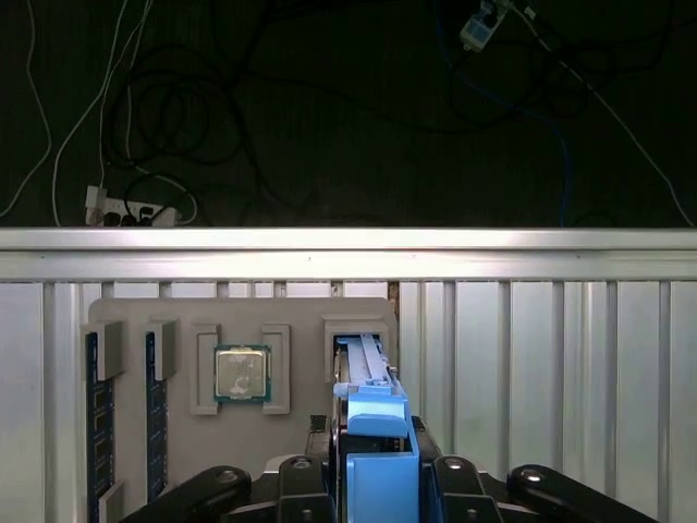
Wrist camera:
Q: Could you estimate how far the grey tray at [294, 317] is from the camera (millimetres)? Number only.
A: 296
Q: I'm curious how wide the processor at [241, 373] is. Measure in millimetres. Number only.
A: 36
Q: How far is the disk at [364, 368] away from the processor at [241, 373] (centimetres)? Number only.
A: 12.7
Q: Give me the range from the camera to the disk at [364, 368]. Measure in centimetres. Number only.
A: 18.4
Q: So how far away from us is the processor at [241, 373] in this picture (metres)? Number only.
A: 0.282
